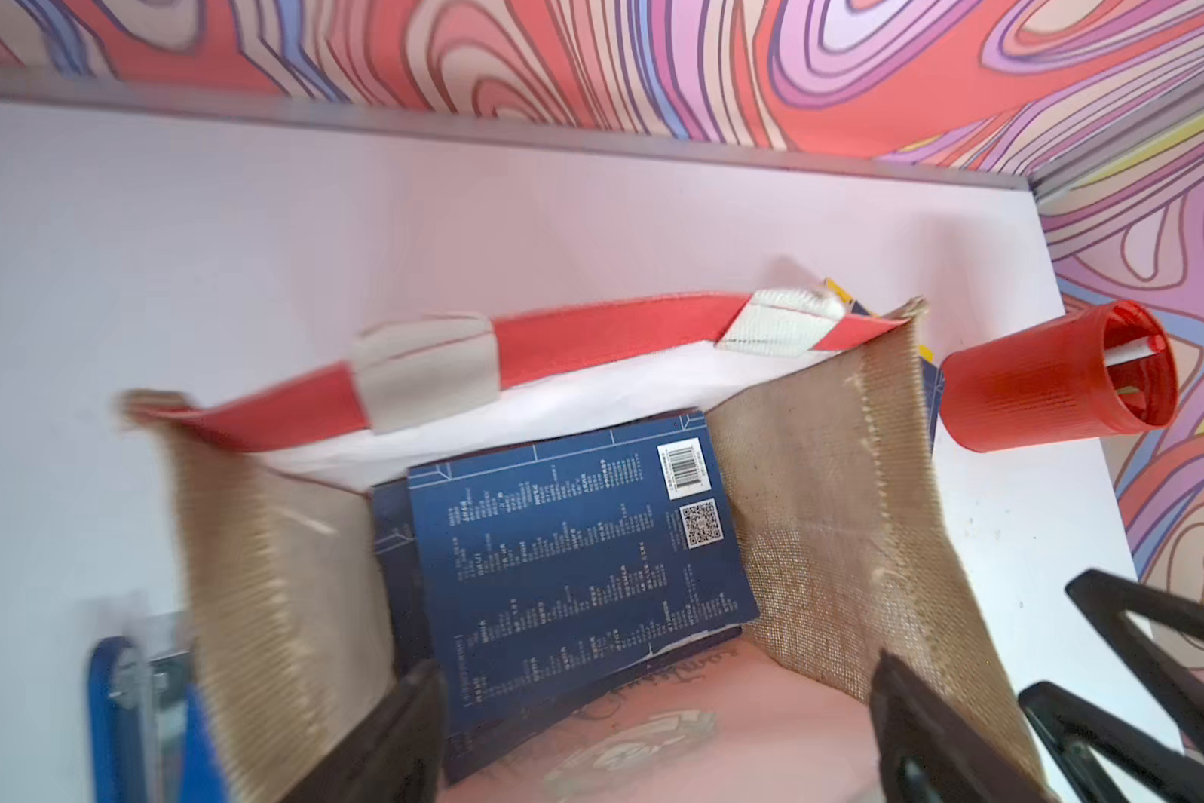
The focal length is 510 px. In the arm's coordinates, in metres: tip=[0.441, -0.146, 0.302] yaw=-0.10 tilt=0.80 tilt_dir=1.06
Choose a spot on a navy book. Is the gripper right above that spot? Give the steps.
Navy book: at (559, 551)
Spot straight below the gripper: (513, 593)
Error right in the picture ≈ 0.025 m
Error up in the picture ≈ 0.021 m
Picture right, in the arm's axes = (cos(yaw), sin(yaw)) = (cos(-0.10), sin(-0.10)) = (0.995, -0.100)
Picture up, in the arm's axes = (-sin(yaw), cos(yaw)) = (0.100, 0.995)
Move = error right × picture right + error up × picture up = 0.025 × (0.995, -0.100) + 0.021 × (0.100, 0.995) = (0.027, 0.018) m
Goal = tip + move = (0.441, -0.146) + (0.027, 0.018) = (0.468, -0.128) m
Distance to move = √(0.027² + 0.018²) = 0.032 m
Lined up (within 0.02 m)? 0.032 ≥ 0.02, so no
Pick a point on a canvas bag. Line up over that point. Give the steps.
Canvas bag: at (801, 375)
Spot straight below the gripper: (513, 593)
Error right in the picture ≈ 0.126 m
Error up in the picture ≈ 0.103 m
Picture right, in the arm's axes = (cos(yaw), sin(yaw)) = (cos(-0.10), sin(-0.10)) = (0.995, -0.100)
Picture up, in the arm's axes = (-sin(yaw), cos(yaw)) = (0.100, 0.995)
Move = error right × picture right + error up × picture up = 0.126 × (0.995, -0.100) + 0.103 × (0.100, 0.995) = (0.136, 0.090) m
Goal = tip + move = (0.441, -0.146) + (0.136, 0.090) = (0.577, -0.056) m
Distance to move = √(0.136² + 0.090²) = 0.163 m
Already lined up (within 0.02 m)? 0.163 ≥ 0.02, so no
